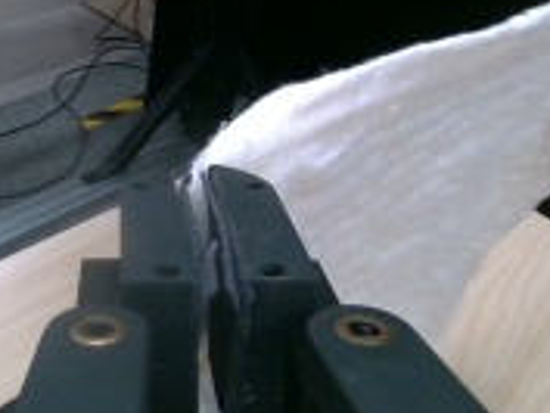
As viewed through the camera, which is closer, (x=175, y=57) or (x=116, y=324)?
(x=116, y=324)

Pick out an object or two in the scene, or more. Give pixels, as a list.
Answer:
- cloth (430, 166)

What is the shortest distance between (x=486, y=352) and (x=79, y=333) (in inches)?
18.23

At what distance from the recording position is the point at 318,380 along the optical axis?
2.74 inches

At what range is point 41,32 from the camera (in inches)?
78.56

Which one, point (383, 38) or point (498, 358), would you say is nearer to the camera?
point (498, 358)

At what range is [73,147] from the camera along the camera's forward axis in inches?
63.68

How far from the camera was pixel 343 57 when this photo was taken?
1.35 meters

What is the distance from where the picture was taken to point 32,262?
45.0 cm

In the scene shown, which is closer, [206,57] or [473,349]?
[473,349]

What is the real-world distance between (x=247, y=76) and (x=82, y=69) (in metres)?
0.66

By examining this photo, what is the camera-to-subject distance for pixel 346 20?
1.32m

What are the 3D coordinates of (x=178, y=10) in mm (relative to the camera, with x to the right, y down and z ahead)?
(-219, -445, 1509)

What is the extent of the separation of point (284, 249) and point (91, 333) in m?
0.03

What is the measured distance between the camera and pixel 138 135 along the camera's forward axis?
4.813ft

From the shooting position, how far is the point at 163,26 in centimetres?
154.7

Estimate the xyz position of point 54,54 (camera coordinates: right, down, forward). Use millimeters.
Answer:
(-654, -455, 1917)

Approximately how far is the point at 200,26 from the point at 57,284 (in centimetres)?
115.0
